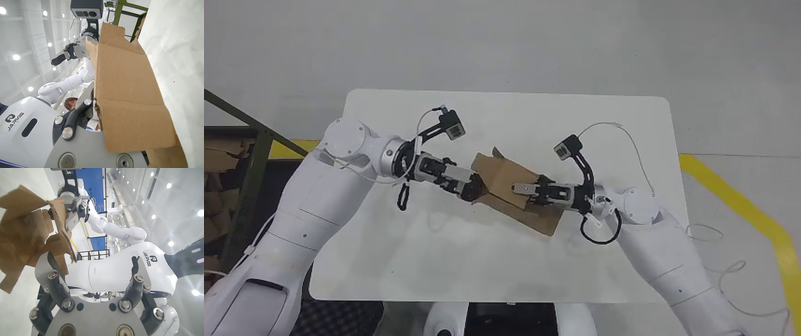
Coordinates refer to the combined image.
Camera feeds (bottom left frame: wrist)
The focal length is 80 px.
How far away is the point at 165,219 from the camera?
3.333 m

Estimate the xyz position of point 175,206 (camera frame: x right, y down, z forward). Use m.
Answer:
(3.132, -1.871, 2.745)

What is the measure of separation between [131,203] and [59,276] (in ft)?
22.249

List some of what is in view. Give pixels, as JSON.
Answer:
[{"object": "carton", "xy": [20, 239]}]

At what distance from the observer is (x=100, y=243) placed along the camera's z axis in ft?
13.644

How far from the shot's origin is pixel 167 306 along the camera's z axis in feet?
0.993

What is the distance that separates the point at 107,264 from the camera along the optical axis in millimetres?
447

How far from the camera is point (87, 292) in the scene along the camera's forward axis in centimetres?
51.2

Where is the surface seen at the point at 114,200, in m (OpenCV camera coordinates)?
(1.321, -4.199, 5.851)

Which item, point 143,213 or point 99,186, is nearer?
point 99,186

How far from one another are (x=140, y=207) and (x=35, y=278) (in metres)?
6.008

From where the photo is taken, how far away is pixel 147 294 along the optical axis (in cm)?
7.3

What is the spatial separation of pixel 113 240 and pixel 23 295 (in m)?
5.536

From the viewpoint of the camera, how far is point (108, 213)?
5886 millimetres

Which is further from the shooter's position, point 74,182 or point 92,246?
point 92,246

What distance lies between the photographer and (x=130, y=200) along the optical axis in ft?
17.490

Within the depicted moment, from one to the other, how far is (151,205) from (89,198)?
521.5cm

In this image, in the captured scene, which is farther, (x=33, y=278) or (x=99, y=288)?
(x=99, y=288)
